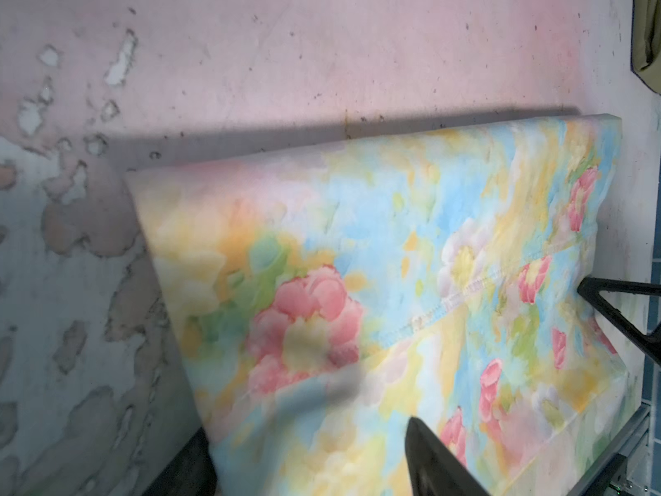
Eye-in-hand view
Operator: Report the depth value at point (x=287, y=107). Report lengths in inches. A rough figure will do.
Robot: 4 inches.
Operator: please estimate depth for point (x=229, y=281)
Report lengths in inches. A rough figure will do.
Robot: 3 inches.
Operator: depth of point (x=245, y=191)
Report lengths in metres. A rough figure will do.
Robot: 0.08 metres.
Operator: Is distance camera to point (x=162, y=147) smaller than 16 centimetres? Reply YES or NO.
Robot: YES.
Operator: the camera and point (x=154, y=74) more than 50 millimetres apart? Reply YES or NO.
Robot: YES.
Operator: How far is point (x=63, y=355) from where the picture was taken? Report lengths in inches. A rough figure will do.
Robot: 3 inches.
